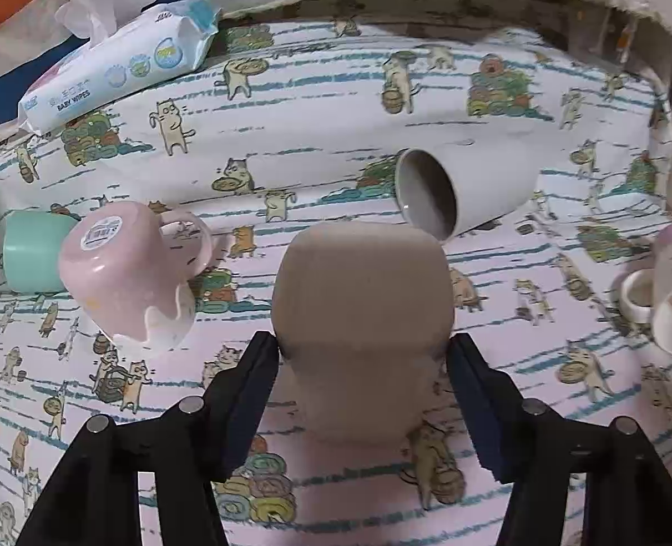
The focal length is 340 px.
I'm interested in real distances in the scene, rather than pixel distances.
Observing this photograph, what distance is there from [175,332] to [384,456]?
165 mm

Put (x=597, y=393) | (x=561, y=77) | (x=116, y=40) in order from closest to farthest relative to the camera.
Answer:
(x=597, y=393)
(x=116, y=40)
(x=561, y=77)

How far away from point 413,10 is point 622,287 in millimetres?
378

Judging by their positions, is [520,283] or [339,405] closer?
[339,405]

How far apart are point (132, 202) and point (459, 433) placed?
0.258 metres

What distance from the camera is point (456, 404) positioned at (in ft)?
0.607

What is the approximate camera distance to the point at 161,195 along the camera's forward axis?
0.958 ft

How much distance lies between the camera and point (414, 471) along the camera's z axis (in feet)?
0.528

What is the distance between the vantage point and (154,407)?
0.197 meters

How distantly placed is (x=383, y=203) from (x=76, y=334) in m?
0.322

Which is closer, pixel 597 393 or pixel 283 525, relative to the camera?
pixel 283 525

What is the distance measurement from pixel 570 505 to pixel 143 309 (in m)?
0.287

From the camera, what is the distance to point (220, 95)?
241mm

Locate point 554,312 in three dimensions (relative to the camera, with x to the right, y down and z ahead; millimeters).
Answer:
(164, 32, 220)

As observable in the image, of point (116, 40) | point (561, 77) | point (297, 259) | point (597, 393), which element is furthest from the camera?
point (561, 77)

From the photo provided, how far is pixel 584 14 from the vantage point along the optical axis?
0.207m

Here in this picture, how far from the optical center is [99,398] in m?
0.199

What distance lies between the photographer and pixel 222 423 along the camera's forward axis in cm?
7.2

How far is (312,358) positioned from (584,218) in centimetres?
38.3

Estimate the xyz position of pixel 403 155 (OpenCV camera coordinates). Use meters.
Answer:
(0.056, -0.098, 0.270)

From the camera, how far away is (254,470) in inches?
6.62

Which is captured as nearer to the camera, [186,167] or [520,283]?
[520,283]

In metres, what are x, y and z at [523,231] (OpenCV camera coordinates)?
(0.176, -0.037, 0.285)
